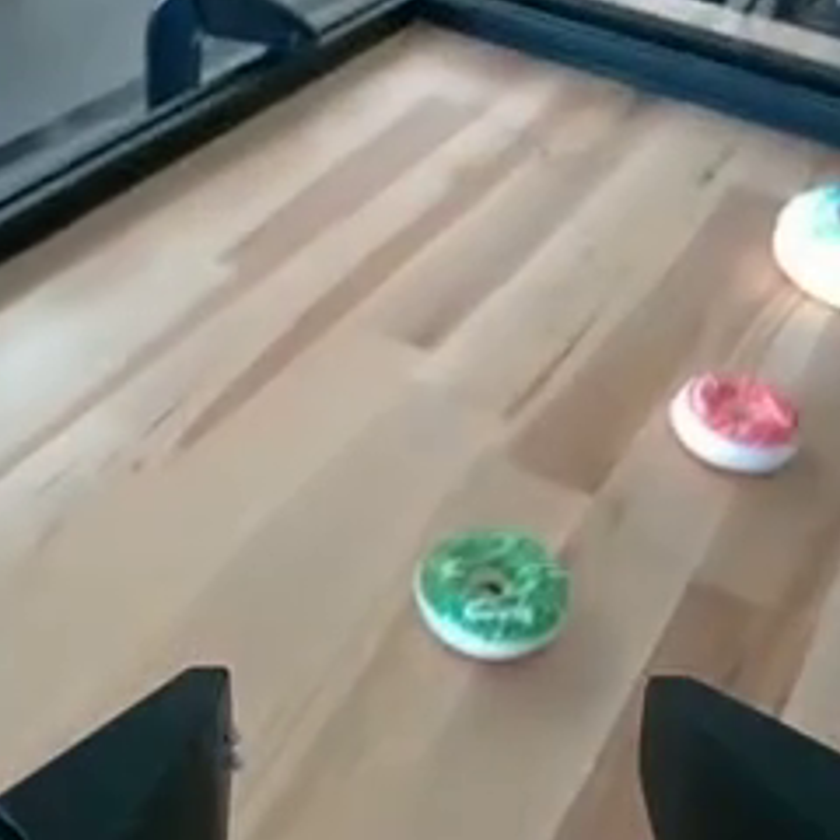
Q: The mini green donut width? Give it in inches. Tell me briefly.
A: The estimated width of the mini green donut is 1.9 inches.
